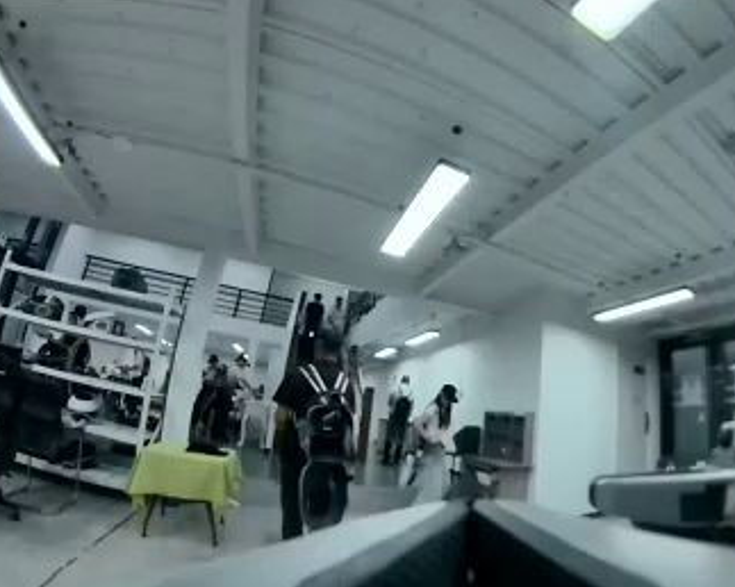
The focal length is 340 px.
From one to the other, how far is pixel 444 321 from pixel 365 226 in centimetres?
217.8

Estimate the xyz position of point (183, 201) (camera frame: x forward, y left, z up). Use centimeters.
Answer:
(389.3, 213.4, 107.1)

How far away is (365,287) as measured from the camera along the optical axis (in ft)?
15.156

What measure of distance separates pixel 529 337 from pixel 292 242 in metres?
3.316

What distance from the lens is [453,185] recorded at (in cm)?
226.0

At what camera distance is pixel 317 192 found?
11.117ft

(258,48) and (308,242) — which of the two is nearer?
(258,48)

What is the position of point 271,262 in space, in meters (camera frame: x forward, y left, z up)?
(4.460, 1.216, 0.396)

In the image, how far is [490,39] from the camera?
165.2 cm

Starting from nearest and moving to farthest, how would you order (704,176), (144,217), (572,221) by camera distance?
1. (704,176)
2. (572,221)
3. (144,217)

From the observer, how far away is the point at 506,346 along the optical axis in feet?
14.690

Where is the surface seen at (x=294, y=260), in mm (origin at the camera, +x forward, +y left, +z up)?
(4544, 943, 429)

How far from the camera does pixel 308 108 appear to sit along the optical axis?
2423 mm

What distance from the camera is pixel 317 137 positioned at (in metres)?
2.700

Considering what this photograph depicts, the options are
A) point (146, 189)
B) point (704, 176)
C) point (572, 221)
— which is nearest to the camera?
point (704, 176)

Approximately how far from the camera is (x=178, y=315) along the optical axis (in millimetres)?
4026

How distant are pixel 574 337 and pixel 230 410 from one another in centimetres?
526.2

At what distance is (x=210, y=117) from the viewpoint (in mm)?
2628

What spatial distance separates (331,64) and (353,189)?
1308mm

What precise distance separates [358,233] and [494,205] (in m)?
1.601

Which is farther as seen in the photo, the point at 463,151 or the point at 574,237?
the point at 574,237

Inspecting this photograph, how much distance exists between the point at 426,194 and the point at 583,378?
11.205ft

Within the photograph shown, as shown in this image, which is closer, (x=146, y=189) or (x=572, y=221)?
(x=572, y=221)
